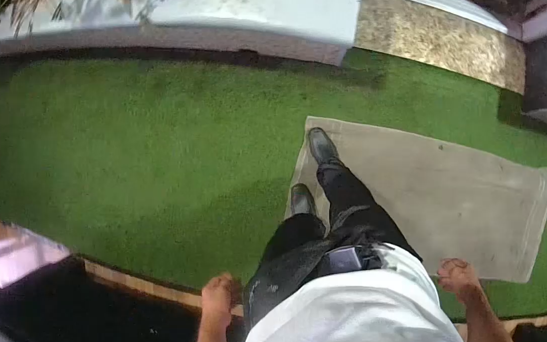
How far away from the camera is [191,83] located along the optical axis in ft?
4.37

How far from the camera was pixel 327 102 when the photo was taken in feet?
4.16

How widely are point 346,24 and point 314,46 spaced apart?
0.911 feet

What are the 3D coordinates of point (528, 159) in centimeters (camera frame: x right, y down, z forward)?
(129.2, -6.8, 118.7)

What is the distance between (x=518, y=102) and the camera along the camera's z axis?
1169 mm

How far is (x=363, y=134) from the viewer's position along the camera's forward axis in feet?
4.23

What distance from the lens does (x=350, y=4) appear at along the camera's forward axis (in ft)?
2.59

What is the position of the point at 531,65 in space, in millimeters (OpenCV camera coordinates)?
(1273, -553, 1089)

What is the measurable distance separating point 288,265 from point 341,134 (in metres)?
0.89

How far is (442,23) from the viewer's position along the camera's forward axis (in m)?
1.15

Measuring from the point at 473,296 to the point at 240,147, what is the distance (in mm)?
1053

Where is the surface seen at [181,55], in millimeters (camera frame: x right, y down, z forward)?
(-434, -527, 1315)

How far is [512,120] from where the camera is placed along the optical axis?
1.18m

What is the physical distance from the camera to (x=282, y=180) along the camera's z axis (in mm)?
1331

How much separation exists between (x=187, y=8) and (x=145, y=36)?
33.5 cm

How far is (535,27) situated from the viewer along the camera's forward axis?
982 millimetres
